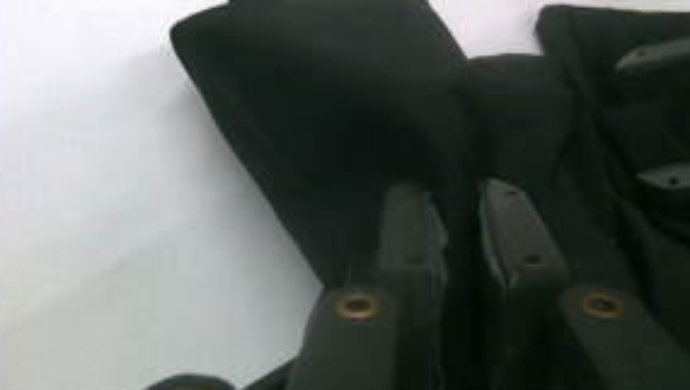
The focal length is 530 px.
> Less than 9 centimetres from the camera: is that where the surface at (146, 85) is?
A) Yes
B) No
B
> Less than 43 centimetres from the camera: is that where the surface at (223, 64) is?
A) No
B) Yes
B
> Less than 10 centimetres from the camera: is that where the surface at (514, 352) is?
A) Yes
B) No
A
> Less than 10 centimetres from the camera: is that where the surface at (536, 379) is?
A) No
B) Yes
B
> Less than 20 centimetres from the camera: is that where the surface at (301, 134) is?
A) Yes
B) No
A
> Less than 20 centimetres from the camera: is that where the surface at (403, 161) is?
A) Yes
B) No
A
